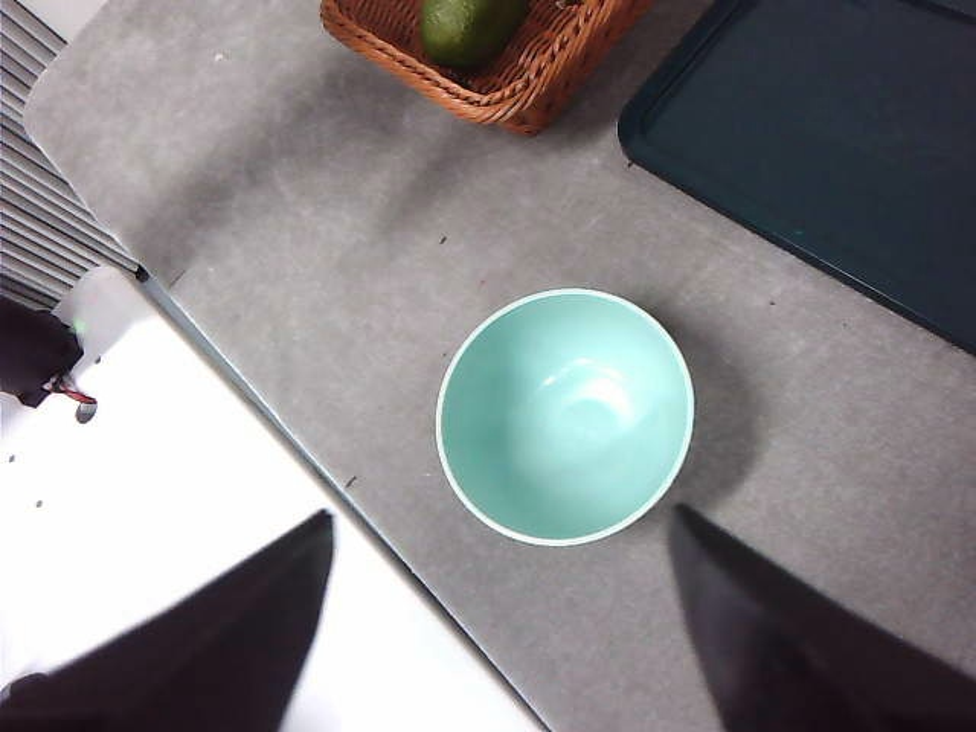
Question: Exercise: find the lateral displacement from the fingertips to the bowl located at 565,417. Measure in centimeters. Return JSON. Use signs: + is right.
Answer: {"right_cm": 3.4}

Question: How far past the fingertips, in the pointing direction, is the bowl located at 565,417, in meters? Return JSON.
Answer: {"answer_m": 0.226}

